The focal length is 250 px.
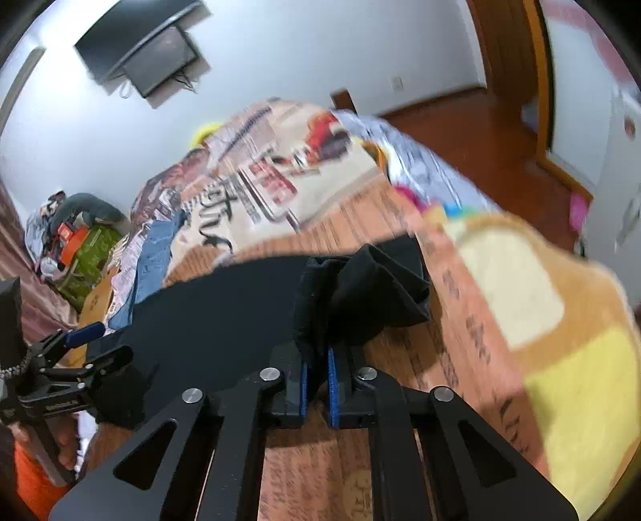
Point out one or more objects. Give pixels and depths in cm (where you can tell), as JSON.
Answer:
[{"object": "black pants", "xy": [224, 321], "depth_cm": 21.4}, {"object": "dark screen", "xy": [160, 52]}, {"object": "bed", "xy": [449, 361], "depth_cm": 14.7}]

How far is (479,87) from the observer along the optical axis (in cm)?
130.6

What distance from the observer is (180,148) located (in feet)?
4.08

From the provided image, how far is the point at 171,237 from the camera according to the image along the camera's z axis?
0.52m

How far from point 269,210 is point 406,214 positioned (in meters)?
0.19

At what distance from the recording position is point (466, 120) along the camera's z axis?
44.87 inches

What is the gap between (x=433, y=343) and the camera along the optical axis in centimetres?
15.9

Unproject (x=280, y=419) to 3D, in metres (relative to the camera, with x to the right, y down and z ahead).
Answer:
(-0.010, 0.048, 0.067)

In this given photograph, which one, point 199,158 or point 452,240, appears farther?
point 199,158

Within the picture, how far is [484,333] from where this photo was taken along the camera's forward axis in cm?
13.9

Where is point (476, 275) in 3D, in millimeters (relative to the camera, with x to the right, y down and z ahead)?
(129, 7, 165)

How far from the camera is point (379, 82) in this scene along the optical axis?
1.24 m

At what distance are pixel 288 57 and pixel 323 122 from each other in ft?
3.61

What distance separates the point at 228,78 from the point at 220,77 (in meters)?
0.05

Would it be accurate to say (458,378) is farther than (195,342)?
No

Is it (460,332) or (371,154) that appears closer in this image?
(460,332)

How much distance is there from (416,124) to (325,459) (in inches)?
66.23

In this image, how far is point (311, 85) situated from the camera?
47.01 inches
